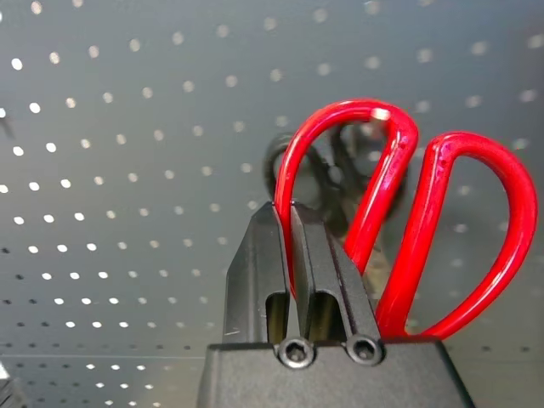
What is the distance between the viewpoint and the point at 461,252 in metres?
0.203

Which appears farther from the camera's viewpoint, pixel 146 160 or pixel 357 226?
pixel 146 160

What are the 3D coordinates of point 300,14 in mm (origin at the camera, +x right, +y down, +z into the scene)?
(16, -100, 172)

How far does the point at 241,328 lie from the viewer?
0.247 ft

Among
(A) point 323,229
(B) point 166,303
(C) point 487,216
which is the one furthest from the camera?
(B) point 166,303

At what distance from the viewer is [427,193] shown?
4.13 inches

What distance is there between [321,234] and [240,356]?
5.2cm

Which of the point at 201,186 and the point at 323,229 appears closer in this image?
the point at 323,229

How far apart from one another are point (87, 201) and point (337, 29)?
0.197m

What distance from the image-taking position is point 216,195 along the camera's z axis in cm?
21.6

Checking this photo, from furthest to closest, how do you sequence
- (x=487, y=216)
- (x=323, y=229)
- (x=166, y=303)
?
(x=166, y=303) → (x=487, y=216) → (x=323, y=229)

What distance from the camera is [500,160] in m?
0.109

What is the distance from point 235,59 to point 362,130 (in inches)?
3.19

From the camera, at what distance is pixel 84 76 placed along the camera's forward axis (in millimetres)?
202

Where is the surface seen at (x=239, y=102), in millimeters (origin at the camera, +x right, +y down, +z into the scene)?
(-17, -60, 193)

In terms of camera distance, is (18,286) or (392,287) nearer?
(392,287)

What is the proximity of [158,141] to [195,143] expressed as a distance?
2.4cm

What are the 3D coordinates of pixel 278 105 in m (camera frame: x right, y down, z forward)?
(0.005, -0.057, 0.190)

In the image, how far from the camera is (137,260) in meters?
0.246

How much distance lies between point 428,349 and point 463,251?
0.166 m

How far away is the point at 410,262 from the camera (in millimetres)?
104

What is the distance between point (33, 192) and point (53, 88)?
0.258ft

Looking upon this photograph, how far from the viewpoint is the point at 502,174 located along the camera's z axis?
0.111m
